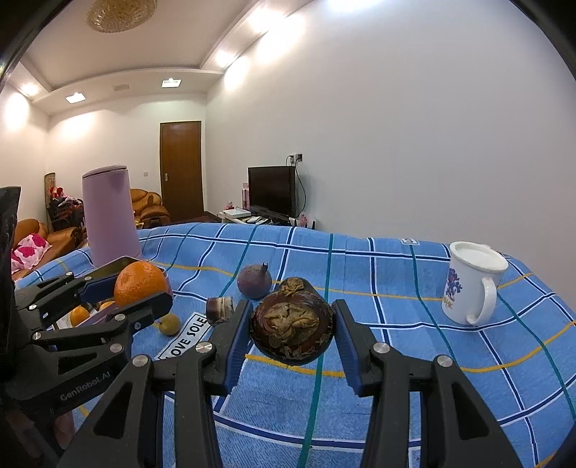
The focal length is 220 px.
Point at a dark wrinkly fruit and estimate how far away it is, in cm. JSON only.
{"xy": [292, 320], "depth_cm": 9.8}
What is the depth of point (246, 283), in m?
0.30
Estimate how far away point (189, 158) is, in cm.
387.0
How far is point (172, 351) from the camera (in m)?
0.20
